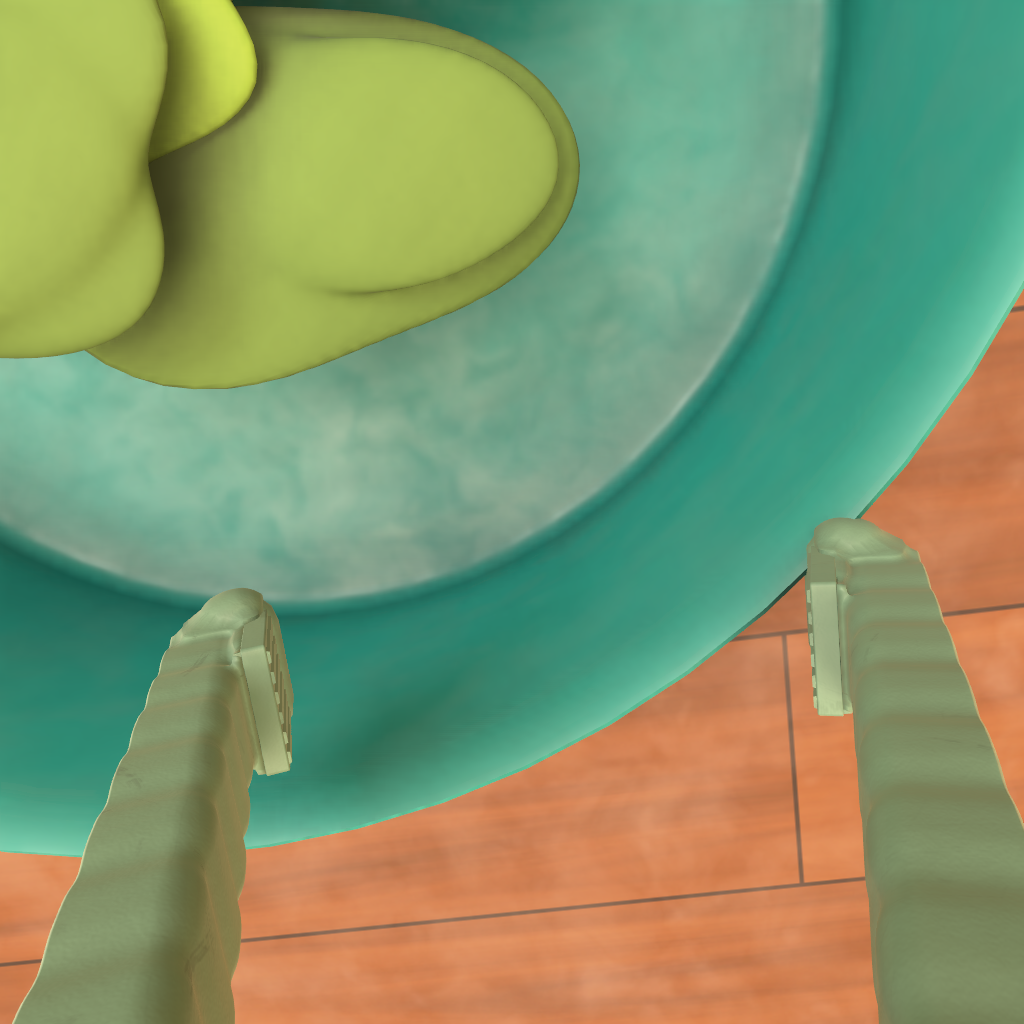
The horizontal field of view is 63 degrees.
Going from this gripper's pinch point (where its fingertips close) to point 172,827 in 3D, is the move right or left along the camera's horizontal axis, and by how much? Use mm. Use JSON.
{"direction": "left", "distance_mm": 58}

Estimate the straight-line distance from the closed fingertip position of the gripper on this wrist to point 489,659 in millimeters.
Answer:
60

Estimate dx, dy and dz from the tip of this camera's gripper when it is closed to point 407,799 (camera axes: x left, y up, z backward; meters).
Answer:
(0.037, -0.050, -0.001)

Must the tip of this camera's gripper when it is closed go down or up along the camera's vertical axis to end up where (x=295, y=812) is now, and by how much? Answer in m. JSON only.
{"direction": "down", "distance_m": 0.055}

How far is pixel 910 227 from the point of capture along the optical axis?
24.8cm

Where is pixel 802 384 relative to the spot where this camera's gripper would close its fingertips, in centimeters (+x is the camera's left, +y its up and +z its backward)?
(-8.7, 7.2, -4.2)

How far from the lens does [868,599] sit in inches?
6.93

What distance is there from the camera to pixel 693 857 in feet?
1.425

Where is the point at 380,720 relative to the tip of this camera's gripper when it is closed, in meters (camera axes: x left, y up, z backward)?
(0.051, -0.038, -0.041)

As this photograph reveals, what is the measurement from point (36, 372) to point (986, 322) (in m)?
0.382

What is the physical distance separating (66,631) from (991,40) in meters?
0.383

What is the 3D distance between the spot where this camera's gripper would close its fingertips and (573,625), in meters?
0.045

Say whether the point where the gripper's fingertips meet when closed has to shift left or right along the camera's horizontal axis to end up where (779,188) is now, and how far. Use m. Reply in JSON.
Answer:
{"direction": "right", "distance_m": 0.107}

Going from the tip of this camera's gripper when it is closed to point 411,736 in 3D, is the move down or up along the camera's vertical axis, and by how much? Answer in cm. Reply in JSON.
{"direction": "down", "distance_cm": 3.8}

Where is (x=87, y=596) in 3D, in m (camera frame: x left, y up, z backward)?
(0.194, -0.039, -0.382)

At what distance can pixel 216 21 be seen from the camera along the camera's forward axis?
0.808 ft

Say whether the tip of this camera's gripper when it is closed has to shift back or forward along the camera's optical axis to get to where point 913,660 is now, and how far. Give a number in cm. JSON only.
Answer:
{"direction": "back", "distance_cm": 8.5}

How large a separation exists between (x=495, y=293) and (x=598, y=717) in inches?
8.44

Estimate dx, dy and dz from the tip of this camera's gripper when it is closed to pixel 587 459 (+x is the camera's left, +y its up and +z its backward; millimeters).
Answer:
(-27, 55, -154)

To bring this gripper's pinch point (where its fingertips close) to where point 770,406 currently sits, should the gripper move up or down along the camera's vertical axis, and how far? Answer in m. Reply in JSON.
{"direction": "up", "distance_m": 0.067}
